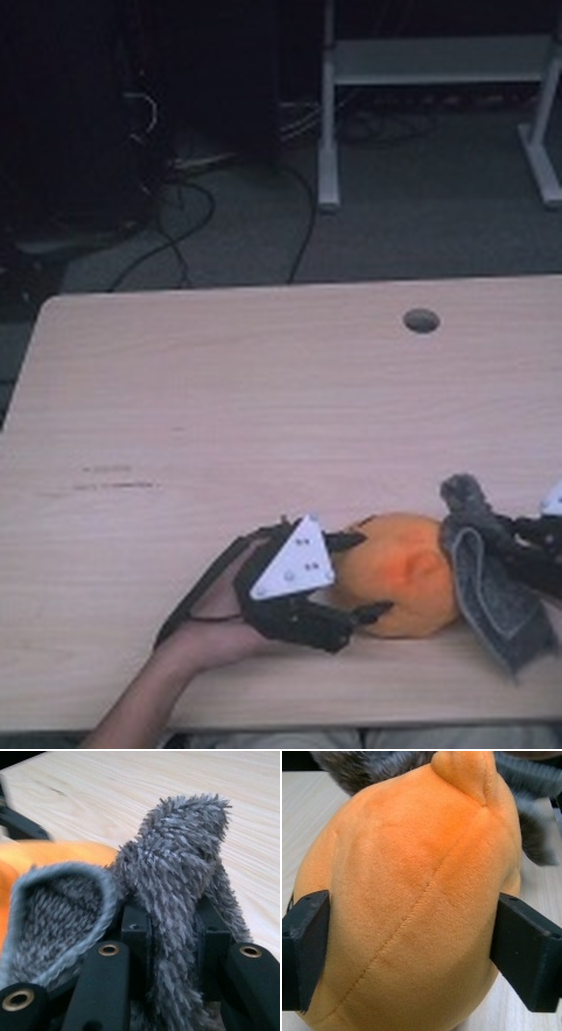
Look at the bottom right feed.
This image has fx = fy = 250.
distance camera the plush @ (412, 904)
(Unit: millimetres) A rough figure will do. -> 76 mm
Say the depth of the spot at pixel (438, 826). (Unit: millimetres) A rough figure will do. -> 80 mm
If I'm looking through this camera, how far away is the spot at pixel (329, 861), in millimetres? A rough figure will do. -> 91 mm
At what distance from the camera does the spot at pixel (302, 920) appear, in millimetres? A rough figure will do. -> 67 mm
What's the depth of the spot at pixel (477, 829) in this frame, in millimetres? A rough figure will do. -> 82 mm
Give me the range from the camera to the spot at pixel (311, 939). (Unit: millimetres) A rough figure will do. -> 68 mm
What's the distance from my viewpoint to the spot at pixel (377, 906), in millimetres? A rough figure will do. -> 77 mm
